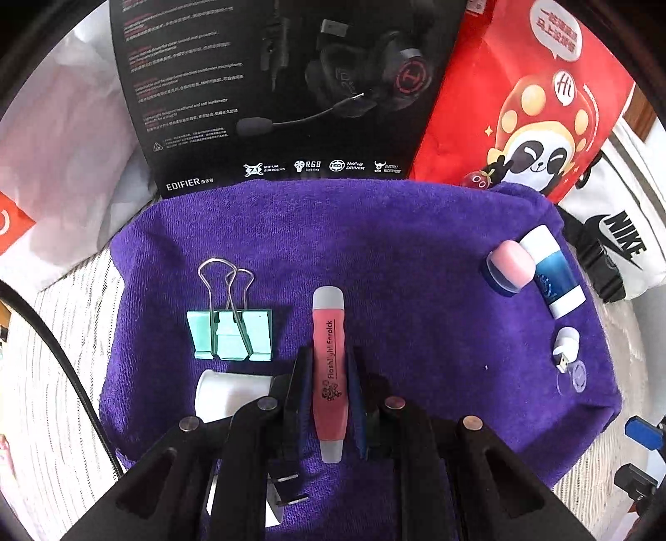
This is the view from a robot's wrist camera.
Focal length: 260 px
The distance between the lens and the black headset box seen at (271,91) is 4.6 inches.
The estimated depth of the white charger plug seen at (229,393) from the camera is 3.6 inches.
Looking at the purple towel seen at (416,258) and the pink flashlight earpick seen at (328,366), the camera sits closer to the pink flashlight earpick.
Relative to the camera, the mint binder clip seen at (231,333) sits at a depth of 4.5 inches.
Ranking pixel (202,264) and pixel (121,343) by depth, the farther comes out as pixel (202,264).
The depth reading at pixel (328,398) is 4.2 inches.
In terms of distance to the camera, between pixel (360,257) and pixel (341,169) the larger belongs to pixel (341,169).
